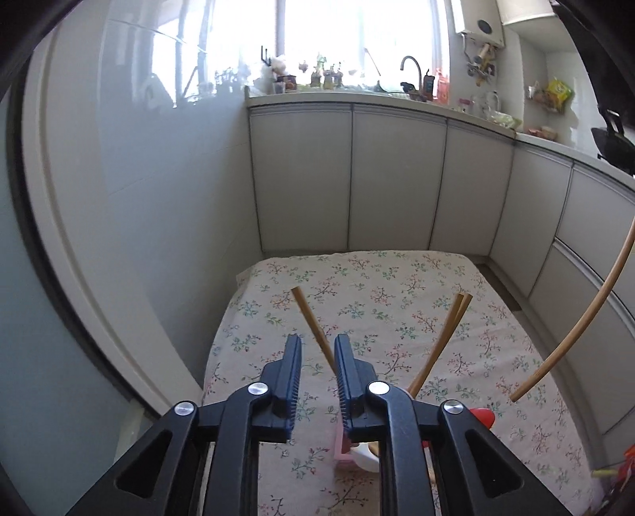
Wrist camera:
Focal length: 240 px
| more remote of pixel [276, 82] and pixel [302, 442] | pixel [276, 82] |
| Euclidean distance pixel [329, 163] to pixel [471, 228] (millimeters) | 762 |
| pixel [276, 82] → pixel [315, 439] length (millimeters) | 1578 |
| pixel [315, 439] camera depth (millimeters) | 263 |
| pixel [312, 235] z-depth (millimeters) | 1091 |
| Euclidean distance pixel [428, 214] to pixel [312, 235] (millimeters) | 538 |
| pixel [329, 163] depth (millimeters) | 897 |
